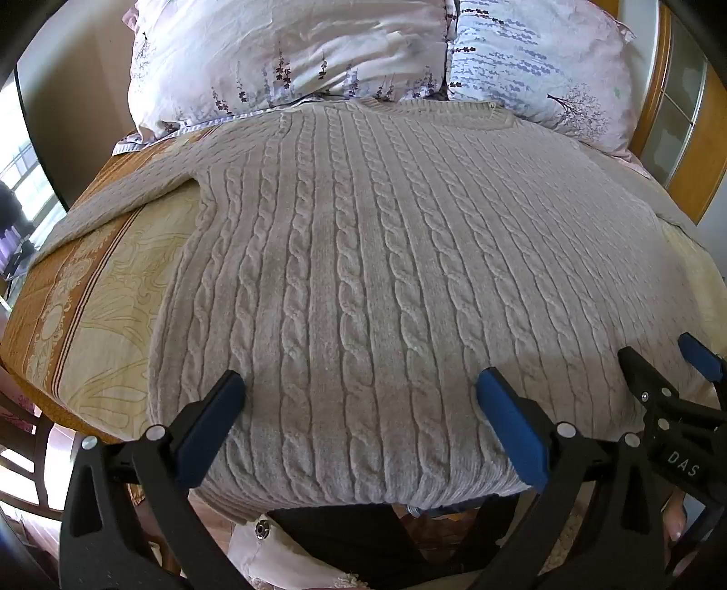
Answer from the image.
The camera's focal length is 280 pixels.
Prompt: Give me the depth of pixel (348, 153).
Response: 22.4 centimeters from the camera.

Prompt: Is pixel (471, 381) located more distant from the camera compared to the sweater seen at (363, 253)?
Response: No.

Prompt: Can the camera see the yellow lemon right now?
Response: No.

